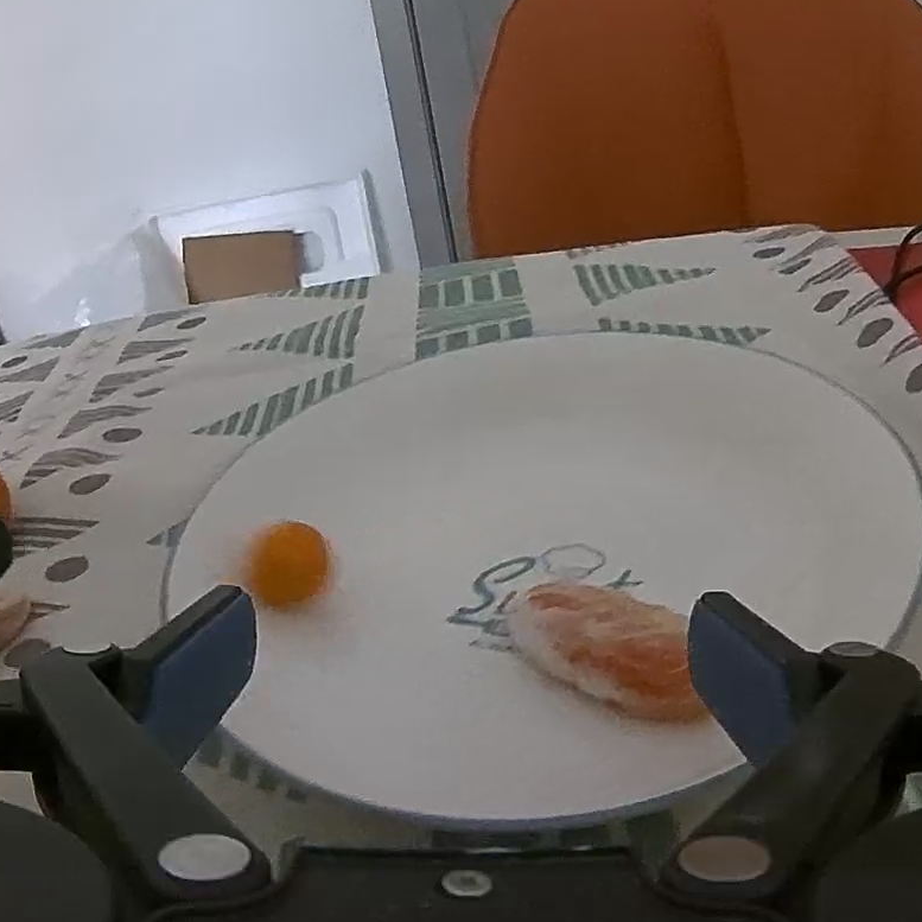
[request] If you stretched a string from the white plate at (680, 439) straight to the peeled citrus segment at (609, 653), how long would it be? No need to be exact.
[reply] 10 centimeters
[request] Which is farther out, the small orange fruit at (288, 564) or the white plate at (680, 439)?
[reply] the white plate
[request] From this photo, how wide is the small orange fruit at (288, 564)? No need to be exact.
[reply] 3 centimeters
